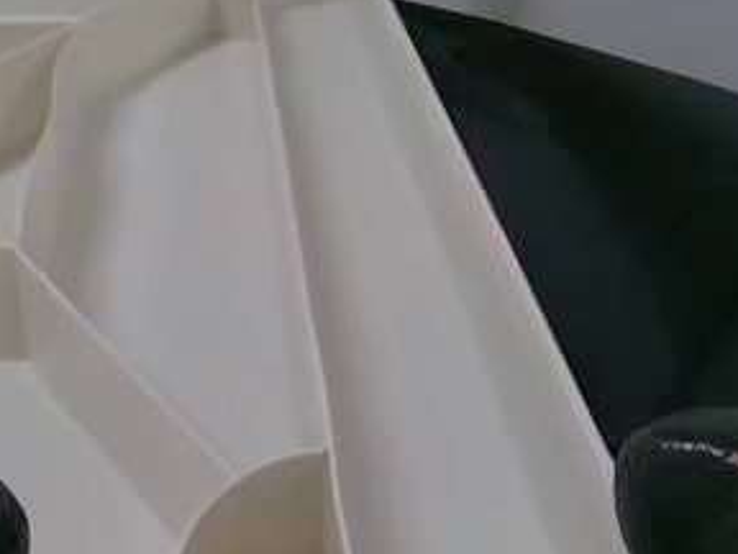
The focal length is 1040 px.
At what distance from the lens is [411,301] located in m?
0.227

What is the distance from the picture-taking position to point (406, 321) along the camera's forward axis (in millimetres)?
219

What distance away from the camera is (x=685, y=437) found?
0.092 meters

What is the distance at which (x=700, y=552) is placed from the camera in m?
0.087

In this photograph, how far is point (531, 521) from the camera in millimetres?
164

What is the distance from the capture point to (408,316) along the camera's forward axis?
0.222 m

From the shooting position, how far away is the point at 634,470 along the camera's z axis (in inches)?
3.88

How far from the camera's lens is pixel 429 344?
21.3cm
